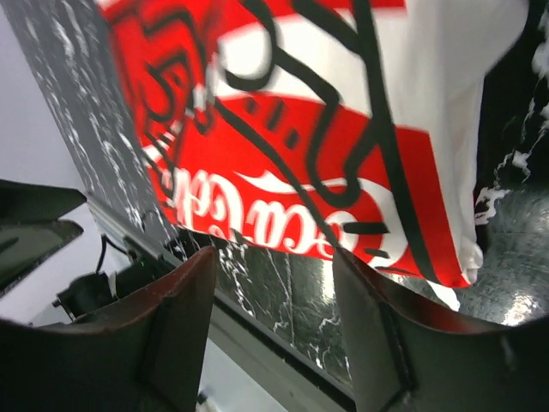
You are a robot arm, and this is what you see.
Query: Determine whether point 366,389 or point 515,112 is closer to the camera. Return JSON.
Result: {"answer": "point 366,389"}
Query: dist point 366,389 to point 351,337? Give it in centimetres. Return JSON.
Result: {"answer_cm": 2}
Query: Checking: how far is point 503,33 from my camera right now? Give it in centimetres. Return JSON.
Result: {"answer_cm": 11}
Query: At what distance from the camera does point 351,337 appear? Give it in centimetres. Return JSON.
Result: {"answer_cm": 11}
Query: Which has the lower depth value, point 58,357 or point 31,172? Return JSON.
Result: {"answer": "point 58,357"}
